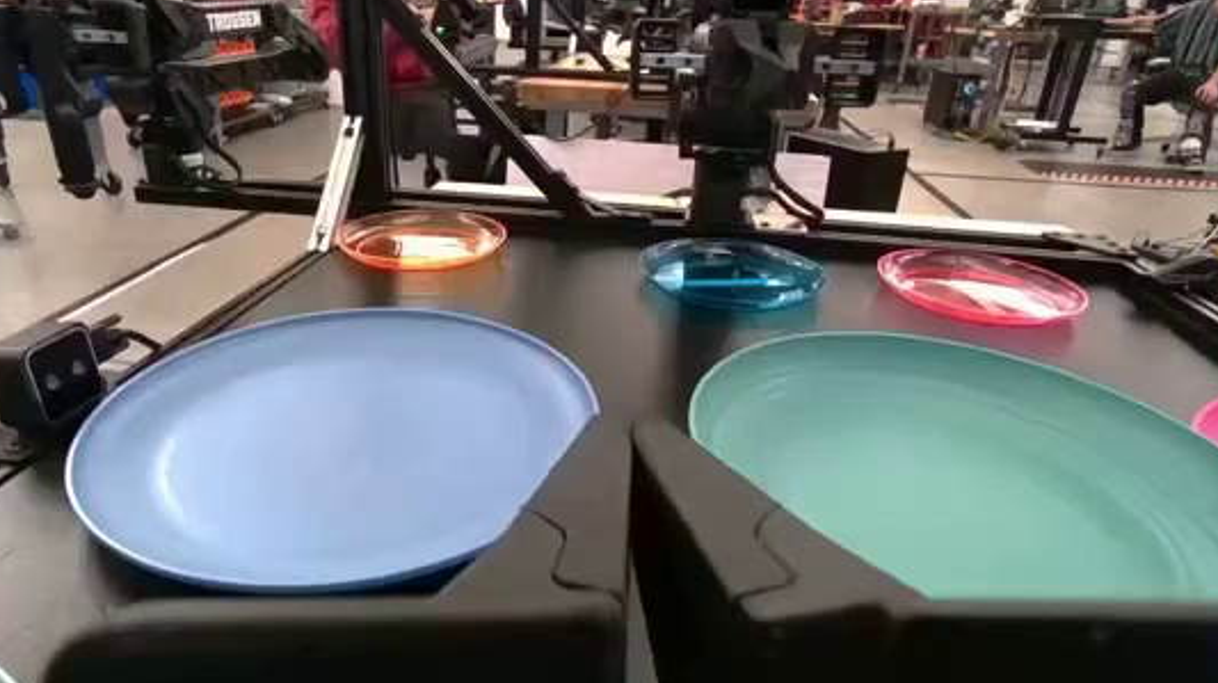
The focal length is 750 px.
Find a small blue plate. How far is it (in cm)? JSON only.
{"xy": [734, 272], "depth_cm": 62.6}
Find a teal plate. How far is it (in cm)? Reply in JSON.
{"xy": [963, 464], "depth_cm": 39.8}
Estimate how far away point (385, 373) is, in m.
0.44
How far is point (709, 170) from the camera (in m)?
0.71
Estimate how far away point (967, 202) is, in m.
3.69
